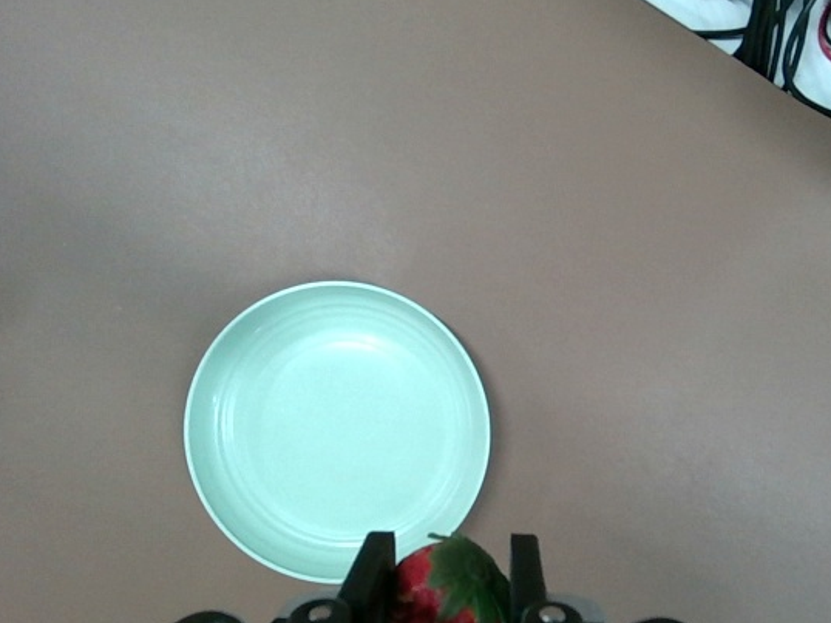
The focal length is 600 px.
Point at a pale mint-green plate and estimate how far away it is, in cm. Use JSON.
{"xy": [337, 419], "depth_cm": 40.7}
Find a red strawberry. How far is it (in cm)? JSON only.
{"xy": [450, 611], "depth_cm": 13.5}
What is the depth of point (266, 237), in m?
0.41
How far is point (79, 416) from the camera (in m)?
0.41
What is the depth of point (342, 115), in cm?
40.1
